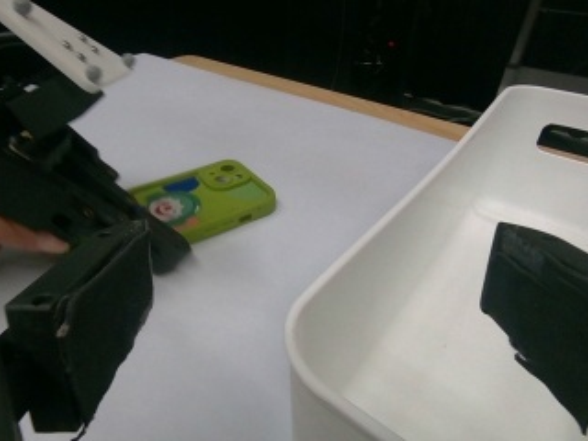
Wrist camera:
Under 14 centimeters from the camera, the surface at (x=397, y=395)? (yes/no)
no
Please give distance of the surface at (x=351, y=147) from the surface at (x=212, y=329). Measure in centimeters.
24.9 centimeters
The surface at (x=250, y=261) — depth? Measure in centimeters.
26.4 centimeters
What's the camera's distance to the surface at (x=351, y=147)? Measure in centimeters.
40.3 centimeters
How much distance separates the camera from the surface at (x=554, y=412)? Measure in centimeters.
18.8 centimeters
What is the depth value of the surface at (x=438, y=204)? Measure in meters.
0.207 meters
